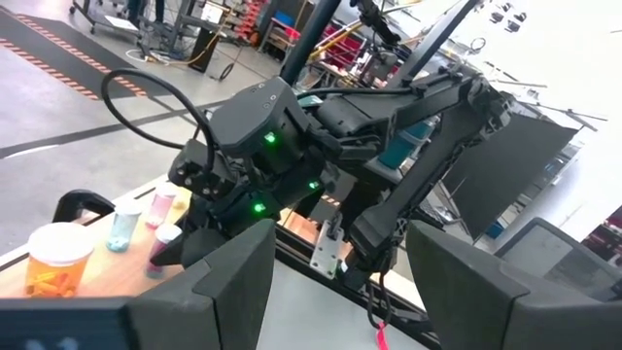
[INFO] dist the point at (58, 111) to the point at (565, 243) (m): 3.0
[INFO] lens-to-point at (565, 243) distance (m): 1.5
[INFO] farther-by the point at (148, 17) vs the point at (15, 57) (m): 1.6
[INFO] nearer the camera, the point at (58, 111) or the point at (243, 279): point at (243, 279)
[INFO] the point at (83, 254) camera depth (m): 0.3
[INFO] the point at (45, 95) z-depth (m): 2.1
